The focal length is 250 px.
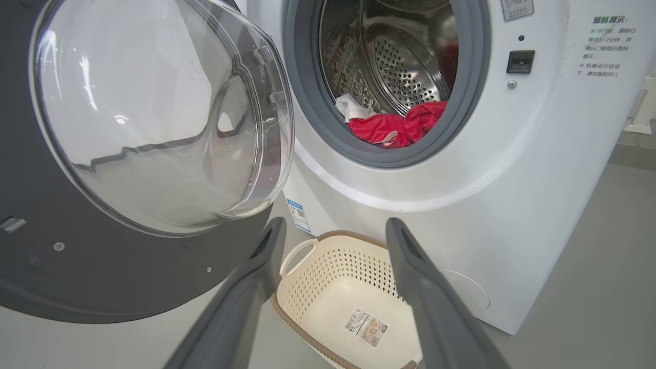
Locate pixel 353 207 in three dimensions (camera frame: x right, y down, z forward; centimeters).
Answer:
(5.4, 0.1, 53.6)

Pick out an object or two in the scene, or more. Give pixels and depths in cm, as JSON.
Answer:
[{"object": "basket", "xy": [328, 277], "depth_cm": 61.8}]

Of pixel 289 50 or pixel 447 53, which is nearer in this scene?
pixel 289 50

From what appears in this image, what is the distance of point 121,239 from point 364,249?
0.437 m

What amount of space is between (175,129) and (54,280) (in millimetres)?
153

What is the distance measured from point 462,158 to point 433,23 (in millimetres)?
415

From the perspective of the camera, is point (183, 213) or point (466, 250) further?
point (466, 250)

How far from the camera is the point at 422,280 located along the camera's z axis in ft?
0.236

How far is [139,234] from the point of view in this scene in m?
0.245

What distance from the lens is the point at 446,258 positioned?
0.442m

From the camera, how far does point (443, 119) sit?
0.327 metres

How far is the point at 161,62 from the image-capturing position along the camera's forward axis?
20.8 cm

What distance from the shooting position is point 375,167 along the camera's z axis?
454 millimetres

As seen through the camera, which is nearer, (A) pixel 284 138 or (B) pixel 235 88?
(B) pixel 235 88

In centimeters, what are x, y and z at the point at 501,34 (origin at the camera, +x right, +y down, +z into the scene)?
(17.6, -17.5, 24.3)

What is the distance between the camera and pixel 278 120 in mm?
350

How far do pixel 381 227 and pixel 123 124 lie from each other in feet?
1.422

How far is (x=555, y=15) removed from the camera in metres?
0.206
